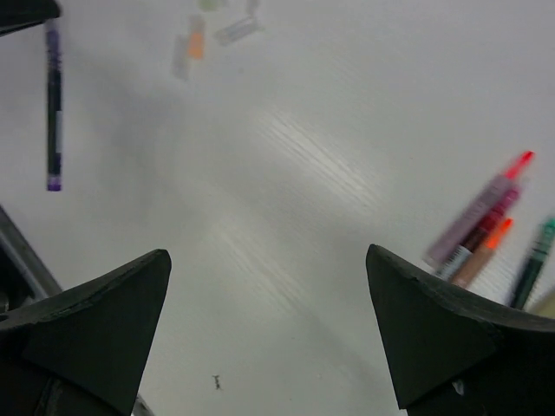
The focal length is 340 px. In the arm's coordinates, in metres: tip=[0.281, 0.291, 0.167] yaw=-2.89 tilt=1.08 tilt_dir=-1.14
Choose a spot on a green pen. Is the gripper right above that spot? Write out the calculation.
Green pen: at (536, 259)
Going straight down, the gripper lands at: (327, 261)
Error right in the image ≈ 0.143 m
Error up in the image ≈ -0.003 m
Image right, in the arm's axes = (cos(yaw), sin(yaw)) = (cos(-2.89), sin(-2.89)) = (-0.969, -0.249)
Image up, in the arm's axes = (-sin(yaw), cos(yaw)) = (0.249, -0.969)
Move = error right × image right + error up × image up = 0.143 × (-0.969, -0.249) + (-0.003) × (0.249, -0.969) = (-0.139, -0.033) m
New position = tip + move = (0.281, 0.291) + (-0.139, -0.033) = (0.142, 0.258) m
Distance to move = √((-0.139)² + (-0.033)²) = 0.143 m
Lined up (within 0.02 m)? 0.143 ≥ 0.02, so no
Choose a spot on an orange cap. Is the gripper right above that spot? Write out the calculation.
Orange cap: at (501, 230)
Going straight down, the gripper lands at: (327, 261)
Error right in the image ≈ 0.124 m
Error up in the image ≈ 0.019 m
Image right, in the arm's axes = (cos(yaw), sin(yaw)) = (cos(-2.89), sin(-2.89)) = (-0.969, -0.249)
Image up, in the arm's axes = (-sin(yaw), cos(yaw)) = (0.249, -0.969)
Move = error right × image right + error up × image up = 0.124 × (-0.969, -0.249) + 0.019 × (0.249, -0.969) = (-0.115, -0.049) m
New position = tip + move = (0.281, 0.291) + (-0.115, -0.049) = (0.166, 0.242) m
Distance to move = √((-0.115)² + (-0.049)²) = 0.125 m
Lined up (within 0.02 m)? 0.125 ≥ 0.02, so no
